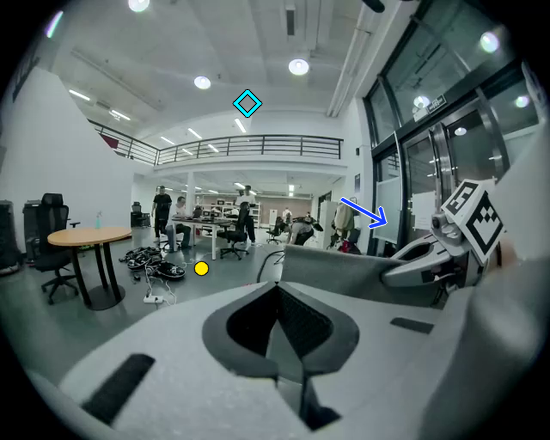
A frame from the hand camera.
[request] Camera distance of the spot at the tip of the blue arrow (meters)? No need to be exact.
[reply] 2.3m.
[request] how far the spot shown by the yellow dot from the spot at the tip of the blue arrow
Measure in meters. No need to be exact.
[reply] Approximately 3.7m.
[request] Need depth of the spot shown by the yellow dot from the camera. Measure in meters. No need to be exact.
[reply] Estimated at 2.0m.
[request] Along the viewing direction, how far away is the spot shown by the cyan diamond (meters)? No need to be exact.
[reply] Around 3.9m.
